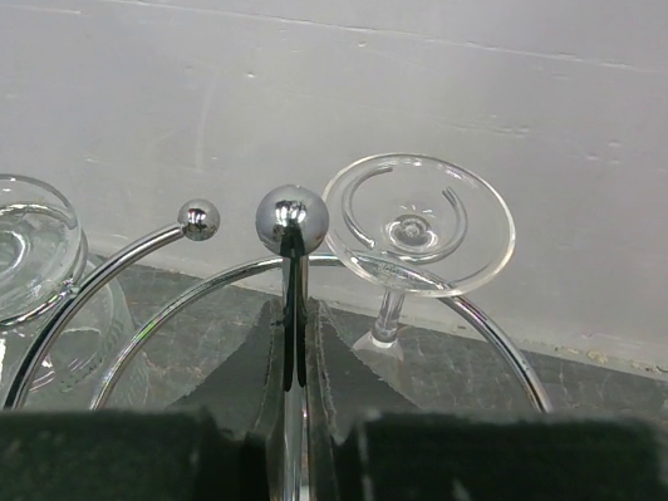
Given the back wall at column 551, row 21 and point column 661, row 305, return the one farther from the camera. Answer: Point column 661, row 305 is the more distant one.
